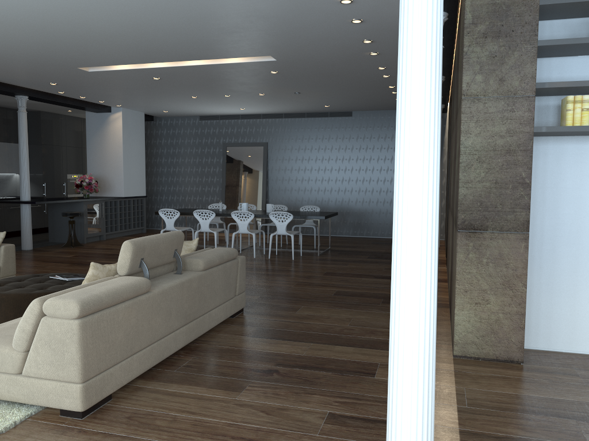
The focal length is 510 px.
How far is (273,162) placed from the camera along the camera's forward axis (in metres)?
12.7

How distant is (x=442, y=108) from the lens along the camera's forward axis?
33.8 ft

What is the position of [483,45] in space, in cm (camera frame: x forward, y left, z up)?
(376, -139, 130)

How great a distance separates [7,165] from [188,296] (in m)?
9.99

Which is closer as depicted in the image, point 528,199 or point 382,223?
point 528,199

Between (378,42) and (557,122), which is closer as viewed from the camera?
(557,122)

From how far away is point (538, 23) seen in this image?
366cm

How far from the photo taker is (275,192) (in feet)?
41.9

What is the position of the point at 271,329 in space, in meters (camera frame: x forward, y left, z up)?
(4.70, 0.21, -1.01)

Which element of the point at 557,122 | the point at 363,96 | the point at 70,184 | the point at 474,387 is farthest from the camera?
the point at 70,184

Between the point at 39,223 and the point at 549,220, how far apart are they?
38.5ft

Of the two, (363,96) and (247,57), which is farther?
(363,96)

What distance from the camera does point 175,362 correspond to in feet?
12.7

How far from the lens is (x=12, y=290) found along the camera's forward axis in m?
4.63

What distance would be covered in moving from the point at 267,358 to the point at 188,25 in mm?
3550

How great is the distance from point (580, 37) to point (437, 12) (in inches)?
109

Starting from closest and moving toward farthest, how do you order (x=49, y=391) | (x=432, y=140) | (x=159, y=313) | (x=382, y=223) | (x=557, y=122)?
1. (x=432, y=140)
2. (x=49, y=391)
3. (x=159, y=313)
4. (x=557, y=122)
5. (x=382, y=223)

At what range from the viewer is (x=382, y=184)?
12.0 meters

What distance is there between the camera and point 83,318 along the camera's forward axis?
9.59 feet

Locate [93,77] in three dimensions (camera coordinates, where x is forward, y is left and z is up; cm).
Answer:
(819, 323, 230)

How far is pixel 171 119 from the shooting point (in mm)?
13419

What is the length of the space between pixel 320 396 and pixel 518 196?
80.8 inches

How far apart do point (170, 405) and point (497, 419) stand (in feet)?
6.39
